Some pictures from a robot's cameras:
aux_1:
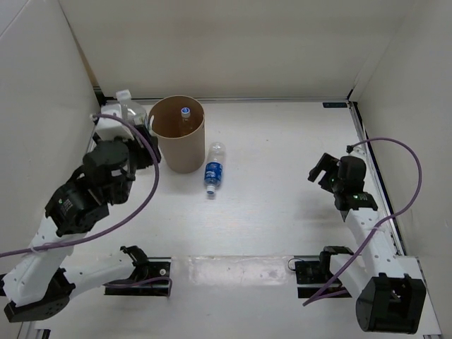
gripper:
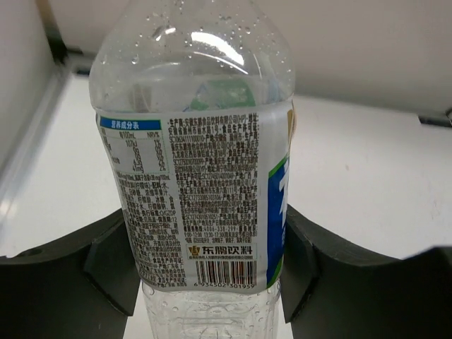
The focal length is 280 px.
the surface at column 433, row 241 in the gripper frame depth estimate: 24.2 inches.
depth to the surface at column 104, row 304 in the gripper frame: 3.5 inches.
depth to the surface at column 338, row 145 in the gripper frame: 27.8 inches.
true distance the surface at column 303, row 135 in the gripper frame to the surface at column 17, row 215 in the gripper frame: 25.4 inches.
